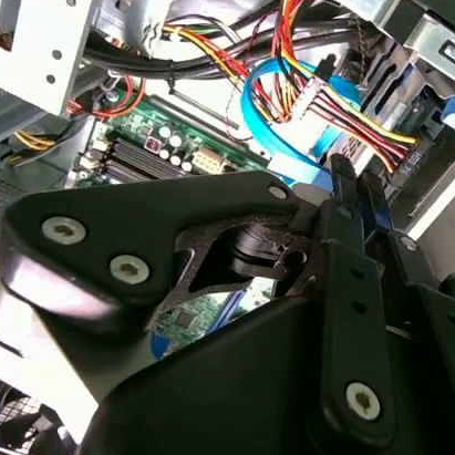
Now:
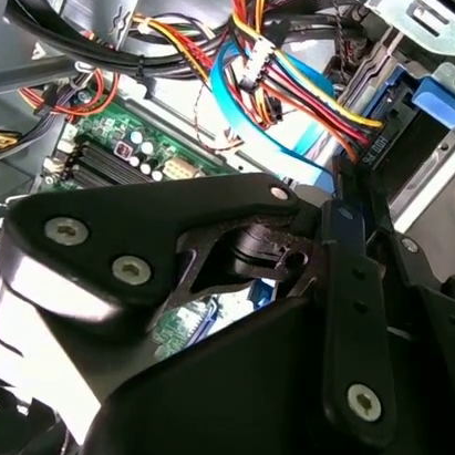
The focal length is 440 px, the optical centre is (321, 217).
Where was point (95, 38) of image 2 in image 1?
[125, 45]
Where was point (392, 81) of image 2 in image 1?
[417, 93]
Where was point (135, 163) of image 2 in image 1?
[165, 155]
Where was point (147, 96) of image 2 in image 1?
[171, 91]
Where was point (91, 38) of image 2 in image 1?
[120, 45]
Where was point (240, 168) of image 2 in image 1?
[262, 153]
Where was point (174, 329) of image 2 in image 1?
[208, 301]
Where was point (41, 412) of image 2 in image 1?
hidden
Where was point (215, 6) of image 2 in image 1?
[230, 1]
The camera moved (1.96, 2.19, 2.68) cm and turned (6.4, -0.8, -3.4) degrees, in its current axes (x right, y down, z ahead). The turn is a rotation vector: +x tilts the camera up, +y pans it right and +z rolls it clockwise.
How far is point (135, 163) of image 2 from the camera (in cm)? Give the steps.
In image 1: (165, 155)
Lens distortion: small
Corrected for the turn = (165, 155) rotated by (-6.4, 0.8, 3.4) degrees = (176, 196)
Shift in x = 176 - 135 = 41 px
Pixels from centre = 176 - 321 = -145 px
Depth = (focal length × move right - pixels from centre × move ahead) / shift = (440 × 1.96 - (-145) × 2.68) / 41 = (862.4 - (-388.6)) / 41 = 1251 / 41 = 30.5 cm
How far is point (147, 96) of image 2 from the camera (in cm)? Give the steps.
In image 1: (171, 91)
Lens distortion: small
Corrected for the turn = (171, 91) rotated by (-6.4, 0.8, 3.4) degrees = (188, 135)
Shift in x = 188 - 147 = 41 px
Pixels from centre = 188 - 321 = -133 px
Depth = (focal length × move right - pixels from centre × move ahead) / shift = (440 × 1.96 - (-133) × 2.68) / 41 = (862.4 - (-356.44)) / 41 = 1218.84 / 41 = 29.7 cm
